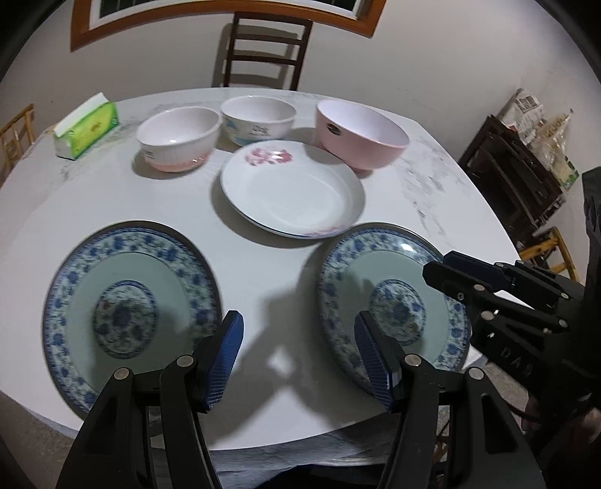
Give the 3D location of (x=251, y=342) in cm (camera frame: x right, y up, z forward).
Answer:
(-4.0, -7.1, 17.9)

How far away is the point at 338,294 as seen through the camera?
8.23 inches

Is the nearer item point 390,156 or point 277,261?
point 277,261

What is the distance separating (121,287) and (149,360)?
2.89 inches

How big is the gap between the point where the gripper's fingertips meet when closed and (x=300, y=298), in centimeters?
8.0

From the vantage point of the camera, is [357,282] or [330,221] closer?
[357,282]

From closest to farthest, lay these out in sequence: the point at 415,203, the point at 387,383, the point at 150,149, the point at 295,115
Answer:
1. the point at 387,383
2. the point at 150,149
3. the point at 295,115
4. the point at 415,203

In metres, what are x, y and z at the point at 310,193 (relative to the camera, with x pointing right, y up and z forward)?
(0.013, 0.078, 0.285)

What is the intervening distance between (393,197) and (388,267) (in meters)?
0.143

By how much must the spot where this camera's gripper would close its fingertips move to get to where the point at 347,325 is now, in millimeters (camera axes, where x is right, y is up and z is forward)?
(43, -27, 65)

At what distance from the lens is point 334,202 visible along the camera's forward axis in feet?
0.924

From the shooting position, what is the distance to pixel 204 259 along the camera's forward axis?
0.183 m

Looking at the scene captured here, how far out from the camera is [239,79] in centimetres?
86.7

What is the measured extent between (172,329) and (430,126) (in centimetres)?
193.4

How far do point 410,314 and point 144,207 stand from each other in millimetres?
323

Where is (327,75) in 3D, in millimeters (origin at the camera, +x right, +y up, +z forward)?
(148, 958, 945)

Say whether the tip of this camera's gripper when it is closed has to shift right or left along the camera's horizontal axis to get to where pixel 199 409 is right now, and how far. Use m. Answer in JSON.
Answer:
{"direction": "left", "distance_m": 0.034}

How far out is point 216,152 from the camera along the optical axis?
30.3 cm

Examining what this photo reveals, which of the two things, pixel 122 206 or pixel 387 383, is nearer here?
pixel 387 383

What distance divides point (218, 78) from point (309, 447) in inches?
51.08

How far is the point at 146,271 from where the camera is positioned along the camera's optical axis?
0.592ft

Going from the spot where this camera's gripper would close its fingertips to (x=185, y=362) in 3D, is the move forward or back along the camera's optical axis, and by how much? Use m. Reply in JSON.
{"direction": "back", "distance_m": 0.056}

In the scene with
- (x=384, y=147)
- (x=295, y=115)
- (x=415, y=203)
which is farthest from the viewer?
(x=415, y=203)

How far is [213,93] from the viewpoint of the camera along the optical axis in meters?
0.439

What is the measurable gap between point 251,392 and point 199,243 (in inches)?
5.84

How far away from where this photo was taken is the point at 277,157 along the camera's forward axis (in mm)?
301

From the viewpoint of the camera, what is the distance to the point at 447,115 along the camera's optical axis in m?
1.275
